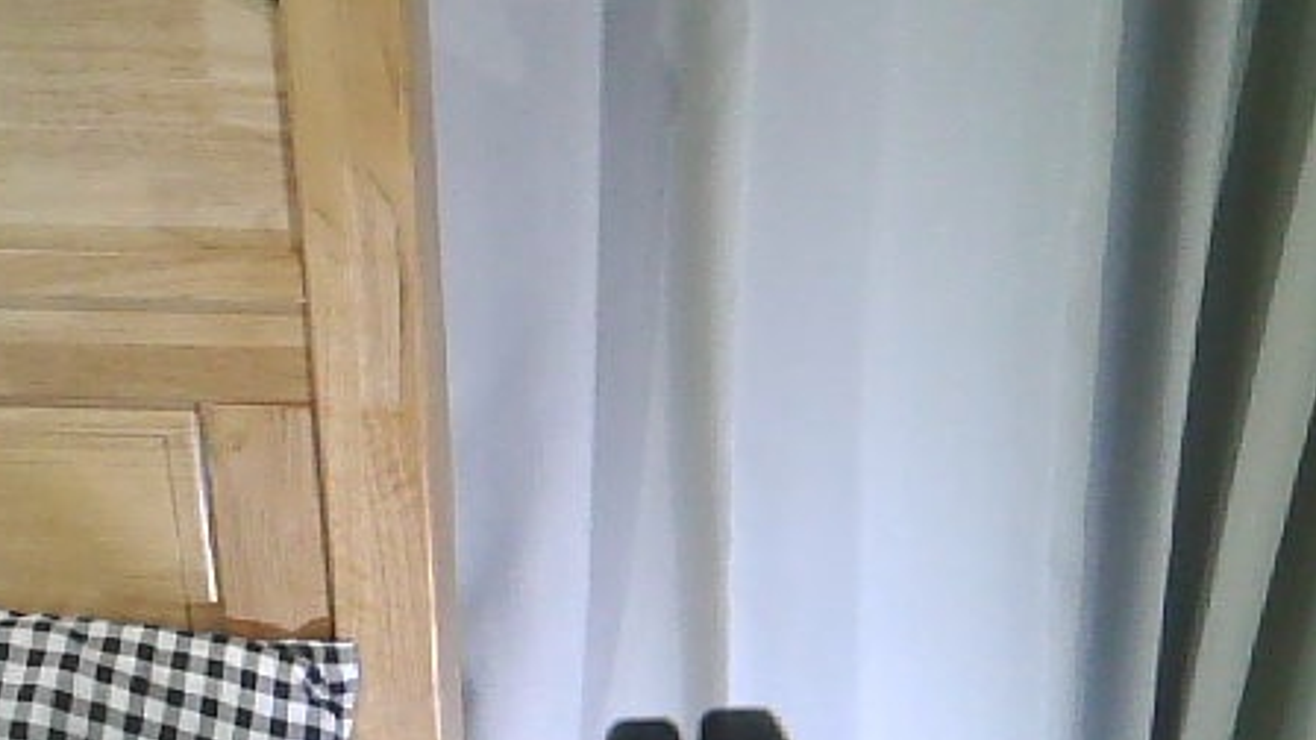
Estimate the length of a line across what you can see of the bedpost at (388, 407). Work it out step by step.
Physical size: about 7.2 cm
Endpoints: (317, 413), (446, 403)
Size in the image = sqrt((446 - 317)^2 + (413 - 403)^2) = 129 px
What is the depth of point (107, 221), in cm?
77.5
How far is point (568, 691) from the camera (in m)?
0.979
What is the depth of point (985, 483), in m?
0.916
